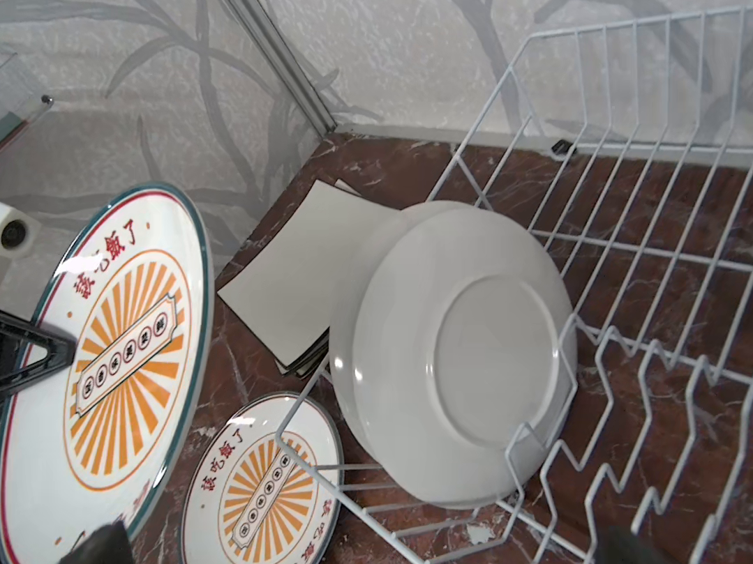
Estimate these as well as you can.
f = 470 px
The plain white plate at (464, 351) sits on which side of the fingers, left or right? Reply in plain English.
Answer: Right for the plain white plate at (464, 351).
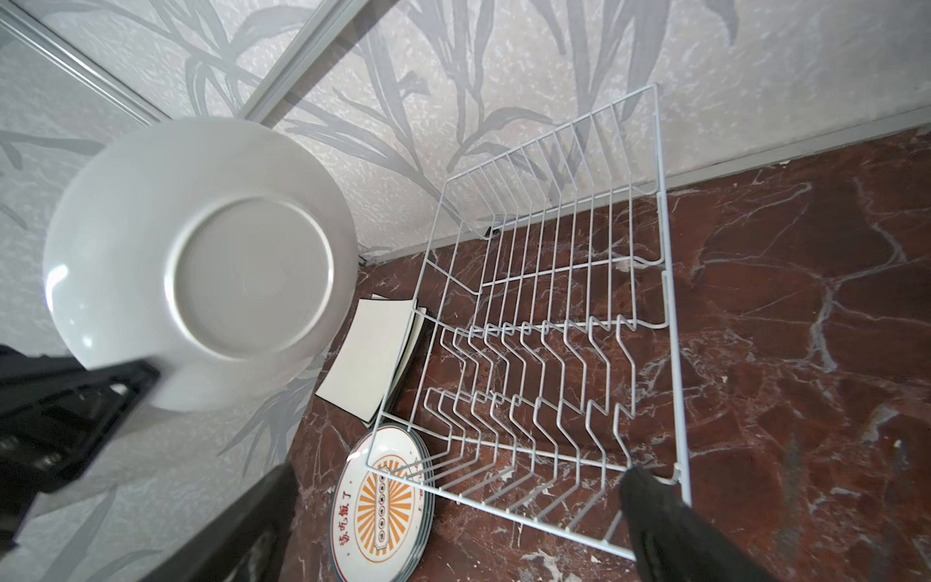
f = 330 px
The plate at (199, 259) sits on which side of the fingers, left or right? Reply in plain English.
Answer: Left for the plate at (199, 259).
